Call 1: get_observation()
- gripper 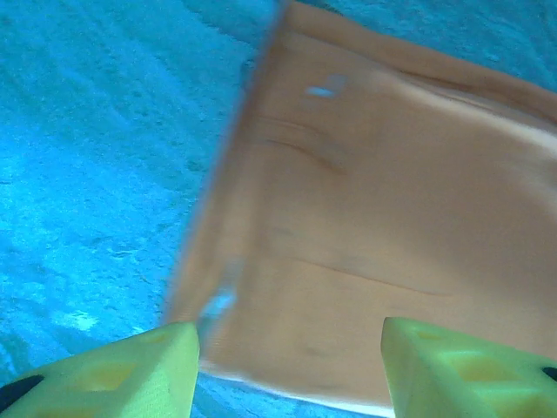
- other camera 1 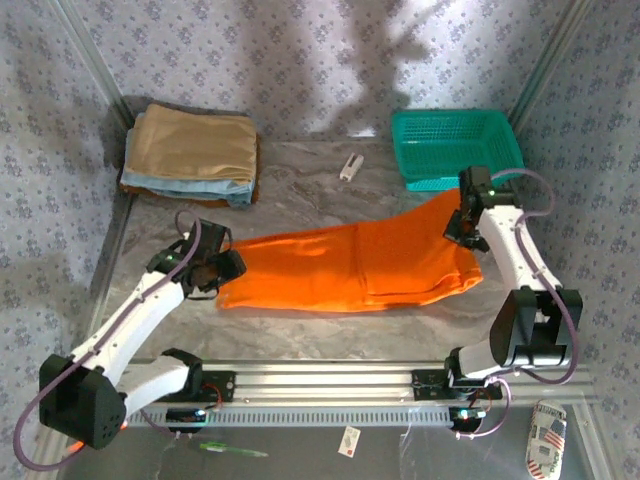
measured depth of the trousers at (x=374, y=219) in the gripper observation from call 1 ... 8.3 inches
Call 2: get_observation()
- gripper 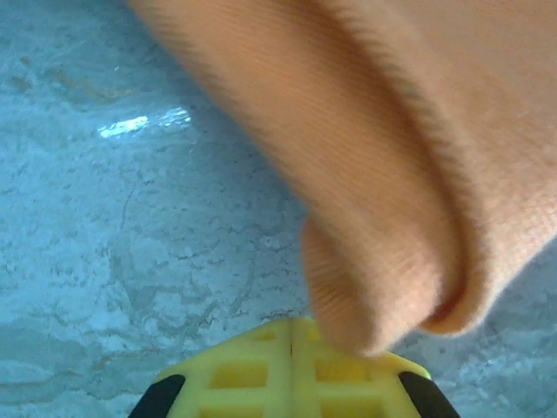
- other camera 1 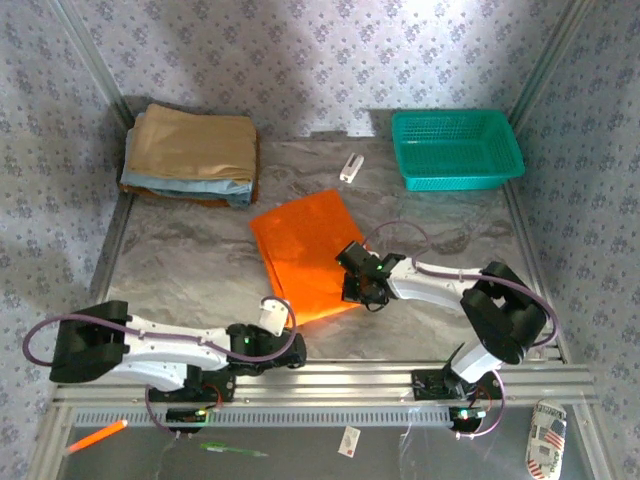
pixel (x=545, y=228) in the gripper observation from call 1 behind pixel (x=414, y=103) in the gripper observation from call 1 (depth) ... 1.4 inches
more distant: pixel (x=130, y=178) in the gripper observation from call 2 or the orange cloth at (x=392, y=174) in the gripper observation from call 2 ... pixel (x=130, y=178) in the gripper observation from call 2
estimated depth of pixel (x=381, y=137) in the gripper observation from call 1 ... 8.2 inches
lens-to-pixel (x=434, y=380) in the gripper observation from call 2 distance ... 4.2 inches
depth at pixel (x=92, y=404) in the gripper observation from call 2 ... 4.2 inches
